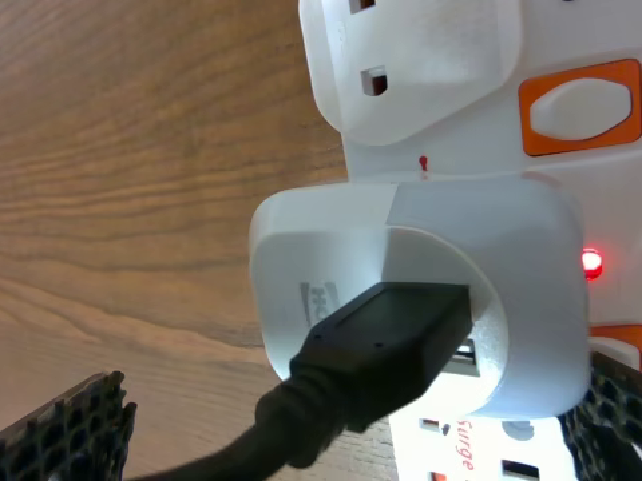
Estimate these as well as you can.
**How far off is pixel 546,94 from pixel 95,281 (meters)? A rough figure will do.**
0.24 metres.

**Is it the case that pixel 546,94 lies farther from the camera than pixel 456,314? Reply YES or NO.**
YES.

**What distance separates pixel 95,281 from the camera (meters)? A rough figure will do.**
0.24 metres.

